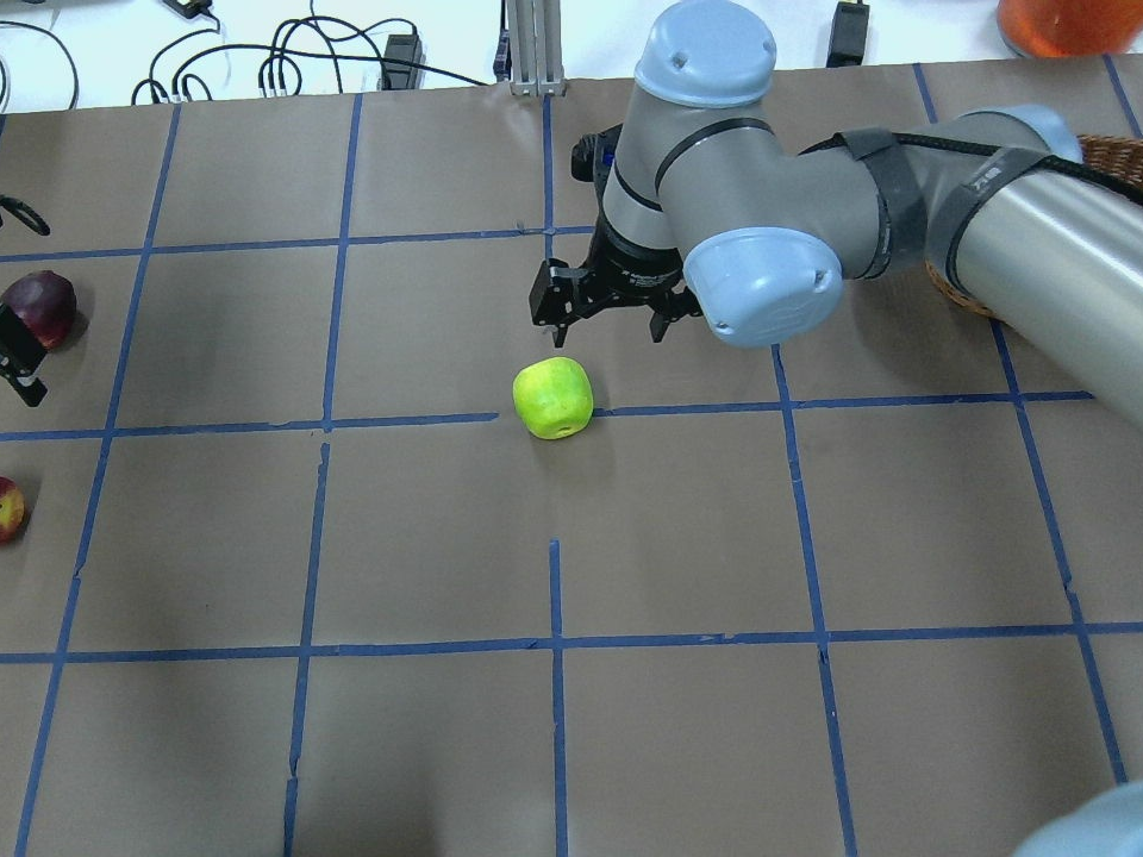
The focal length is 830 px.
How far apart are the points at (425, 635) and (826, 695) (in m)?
0.374
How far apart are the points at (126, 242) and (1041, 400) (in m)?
1.051
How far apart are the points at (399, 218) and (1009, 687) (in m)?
0.803
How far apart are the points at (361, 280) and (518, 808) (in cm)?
59.3
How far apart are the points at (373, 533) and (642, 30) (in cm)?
85.0
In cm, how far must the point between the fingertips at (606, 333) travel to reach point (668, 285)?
13.0
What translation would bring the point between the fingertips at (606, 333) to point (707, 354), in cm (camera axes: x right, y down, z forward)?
12.2, 0.6, 14.3
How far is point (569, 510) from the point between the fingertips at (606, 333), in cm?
18.9
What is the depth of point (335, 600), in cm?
81.4
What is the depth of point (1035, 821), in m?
0.705
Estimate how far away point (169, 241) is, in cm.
100.4
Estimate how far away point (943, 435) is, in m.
0.850
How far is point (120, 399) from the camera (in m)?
0.921
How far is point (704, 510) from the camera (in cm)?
83.3
